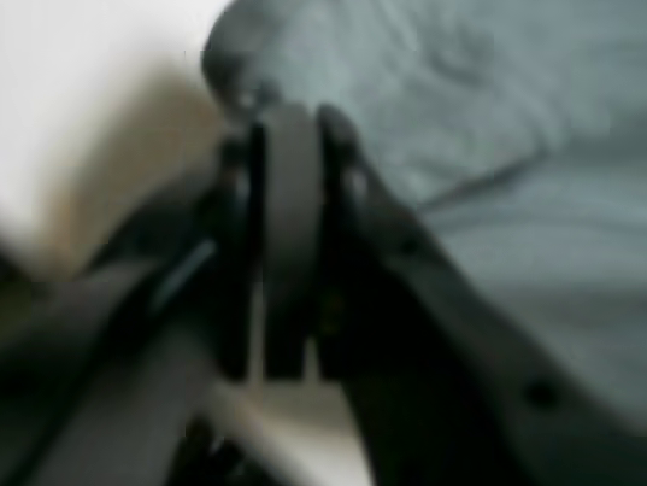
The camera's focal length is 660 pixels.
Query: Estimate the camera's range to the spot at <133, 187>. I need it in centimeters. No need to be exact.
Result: 18 cm
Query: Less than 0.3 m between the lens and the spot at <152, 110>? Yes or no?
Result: yes
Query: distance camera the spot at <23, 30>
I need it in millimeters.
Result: 174 mm
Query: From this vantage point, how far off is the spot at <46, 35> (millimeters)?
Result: 175 mm
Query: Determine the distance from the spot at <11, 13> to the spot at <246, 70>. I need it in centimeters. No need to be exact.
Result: 7 cm
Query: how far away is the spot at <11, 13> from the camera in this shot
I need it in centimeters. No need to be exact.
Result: 17 cm
